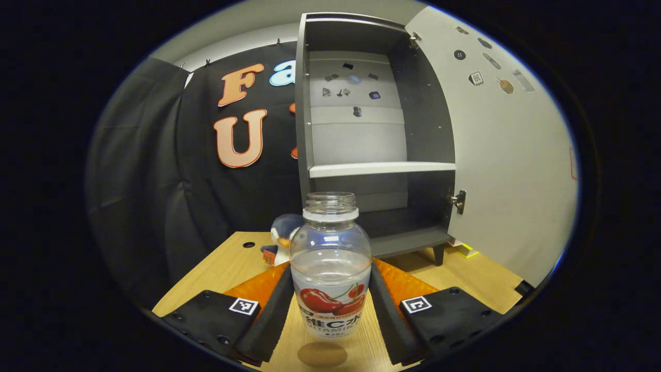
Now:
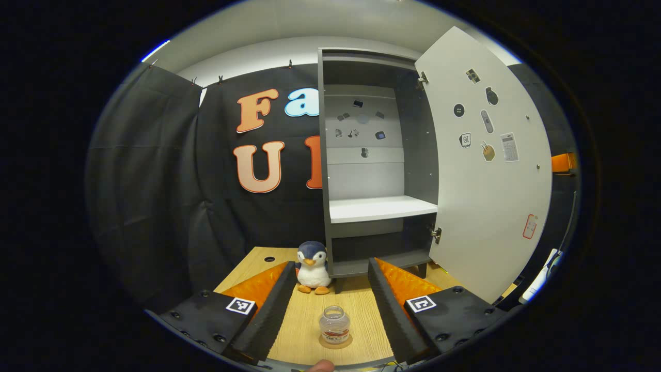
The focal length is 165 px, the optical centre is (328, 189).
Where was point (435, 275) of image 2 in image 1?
[452, 261]
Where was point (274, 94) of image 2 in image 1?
[260, 68]
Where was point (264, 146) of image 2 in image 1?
[245, 116]
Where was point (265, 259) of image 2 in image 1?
[244, 245]
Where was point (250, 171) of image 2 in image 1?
[229, 144]
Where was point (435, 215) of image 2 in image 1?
[452, 174]
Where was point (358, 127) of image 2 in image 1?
[349, 87]
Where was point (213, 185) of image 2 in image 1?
[192, 164]
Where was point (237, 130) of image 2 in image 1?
[219, 104]
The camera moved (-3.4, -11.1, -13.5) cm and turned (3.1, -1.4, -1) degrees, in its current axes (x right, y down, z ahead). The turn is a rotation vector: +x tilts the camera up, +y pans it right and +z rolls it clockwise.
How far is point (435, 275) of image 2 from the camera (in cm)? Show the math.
Same point in image 1: (452, 261)
Lens distortion: too large to triangulate
Estimated depth ~ 47.4 cm
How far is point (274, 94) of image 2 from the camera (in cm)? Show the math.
Same point in image 1: (260, 68)
Lens distortion: too large to triangulate
Estimated depth ~ 85.9 cm
